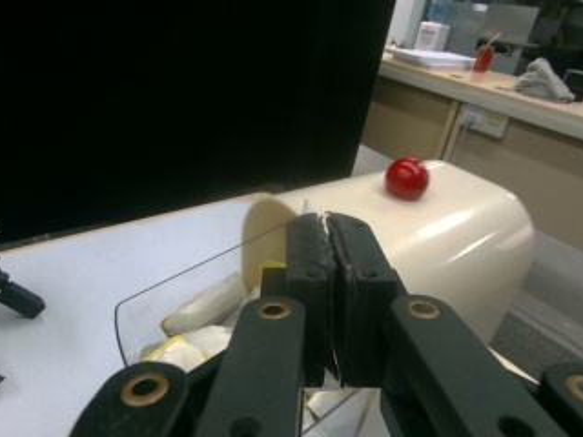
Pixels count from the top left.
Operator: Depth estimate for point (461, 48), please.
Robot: 448.8 cm
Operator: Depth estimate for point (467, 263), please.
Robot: 20.8 cm
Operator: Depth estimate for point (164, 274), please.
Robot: 46.9 cm
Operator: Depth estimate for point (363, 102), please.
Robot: 141.8 cm
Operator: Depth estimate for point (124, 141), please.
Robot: 92.8 cm
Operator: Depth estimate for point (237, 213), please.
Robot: 61.1 cm
